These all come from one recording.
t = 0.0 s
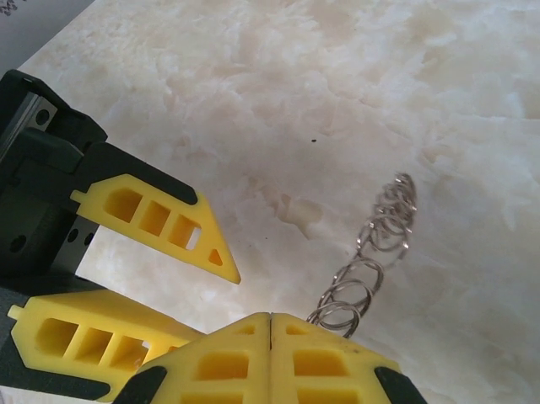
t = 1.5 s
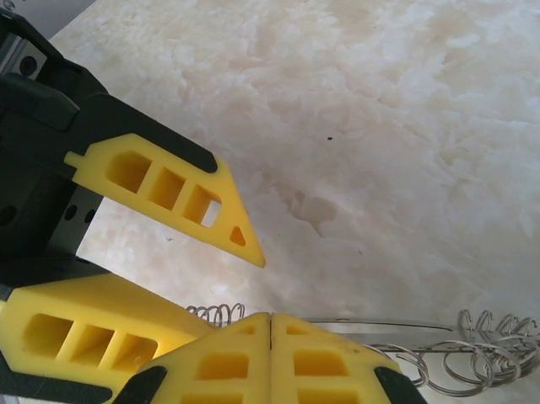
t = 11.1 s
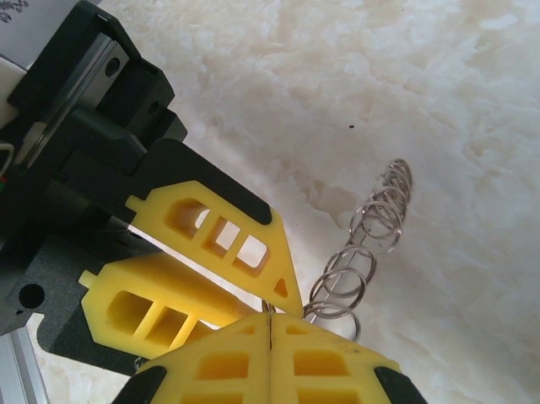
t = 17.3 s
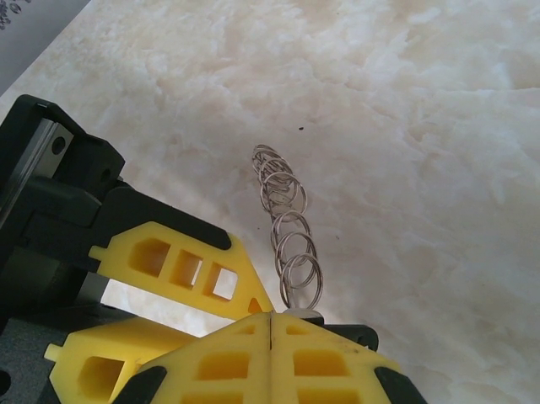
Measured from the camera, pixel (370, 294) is twenty-two centimetres away.
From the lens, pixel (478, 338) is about nineteen centimetres away.
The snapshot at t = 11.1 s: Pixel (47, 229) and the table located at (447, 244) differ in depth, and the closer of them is pixel (47, 229).
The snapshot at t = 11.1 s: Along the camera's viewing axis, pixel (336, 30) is thirty-three centimetres out.
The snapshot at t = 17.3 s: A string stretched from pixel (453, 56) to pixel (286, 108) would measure fourteen centimetres.
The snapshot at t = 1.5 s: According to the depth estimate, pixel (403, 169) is twenty-six centimetres from the camera.
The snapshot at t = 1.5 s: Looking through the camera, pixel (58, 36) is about fifty-one centimetres away.
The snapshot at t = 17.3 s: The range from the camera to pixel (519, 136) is twenty-two centimetres.
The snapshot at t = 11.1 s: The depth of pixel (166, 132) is thirteen centimetres.
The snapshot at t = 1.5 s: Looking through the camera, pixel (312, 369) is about seven centimetres away.
